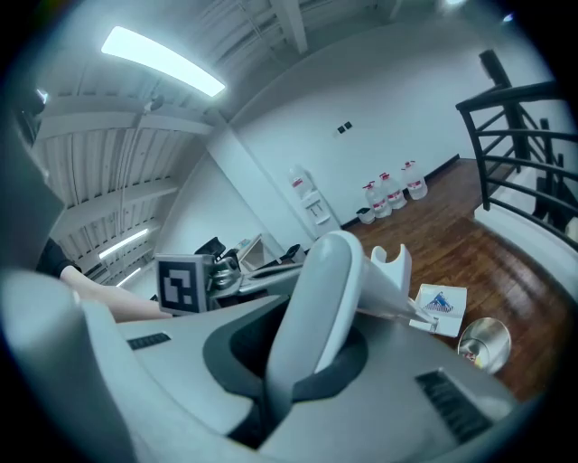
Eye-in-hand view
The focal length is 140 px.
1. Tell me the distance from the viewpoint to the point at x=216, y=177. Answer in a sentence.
The point at x=216, y=177 appears at a camera distance of 2256 millimeters.
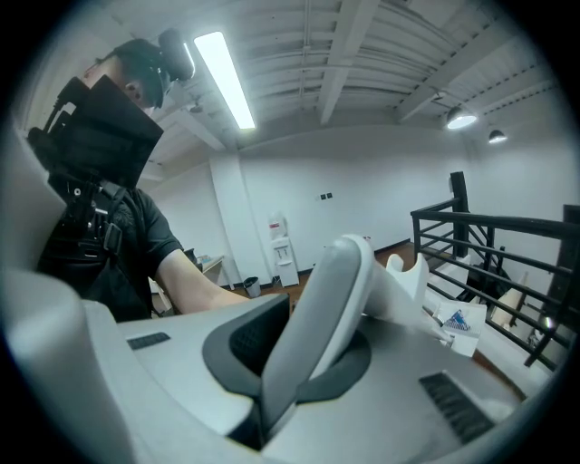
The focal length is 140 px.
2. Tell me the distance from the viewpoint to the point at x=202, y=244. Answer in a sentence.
The point at x=202, y=244 appears at a camera distance of 2453 millimeters.
